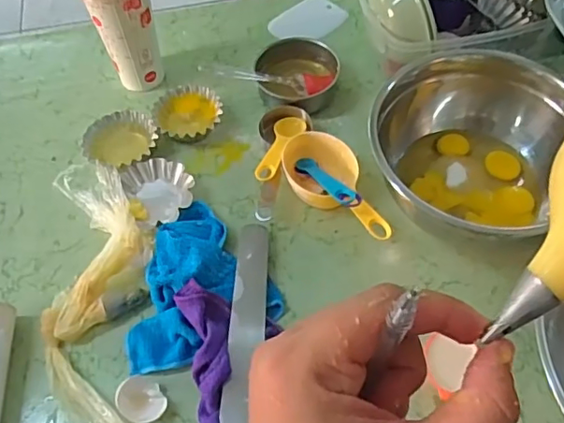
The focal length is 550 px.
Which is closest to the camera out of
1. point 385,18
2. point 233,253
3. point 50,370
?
point 50,370

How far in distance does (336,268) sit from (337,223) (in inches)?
2.20

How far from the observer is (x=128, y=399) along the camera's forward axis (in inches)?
21.54

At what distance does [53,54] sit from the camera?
856mm

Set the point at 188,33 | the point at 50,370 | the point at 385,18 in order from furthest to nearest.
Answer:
the point at 188,33 > the point at 385,18 > the point at 50,370

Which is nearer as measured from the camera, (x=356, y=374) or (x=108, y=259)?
(x=356, y=374)

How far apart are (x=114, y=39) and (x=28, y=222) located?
0.255m

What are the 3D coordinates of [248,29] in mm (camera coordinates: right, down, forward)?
(-53, -288, 876)

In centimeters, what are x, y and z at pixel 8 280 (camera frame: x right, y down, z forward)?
(-31.1, 7.8, 63.9)

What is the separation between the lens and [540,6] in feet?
2.260

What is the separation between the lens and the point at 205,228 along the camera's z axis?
0.641m

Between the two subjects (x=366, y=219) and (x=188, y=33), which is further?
(x=188, y=33)

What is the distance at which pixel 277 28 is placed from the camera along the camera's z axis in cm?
86.9

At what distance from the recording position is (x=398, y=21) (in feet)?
2.322

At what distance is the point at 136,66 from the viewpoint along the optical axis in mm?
756

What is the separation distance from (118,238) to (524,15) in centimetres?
57.9

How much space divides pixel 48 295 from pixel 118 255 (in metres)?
0.094

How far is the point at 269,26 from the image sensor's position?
87.5cm

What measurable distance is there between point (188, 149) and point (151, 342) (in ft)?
0.877

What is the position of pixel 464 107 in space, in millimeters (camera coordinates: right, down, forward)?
(200, -114, 599)

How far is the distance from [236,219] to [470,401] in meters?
0.508

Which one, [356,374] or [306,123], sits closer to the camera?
[356,374]

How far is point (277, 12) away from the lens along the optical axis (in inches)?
35.26
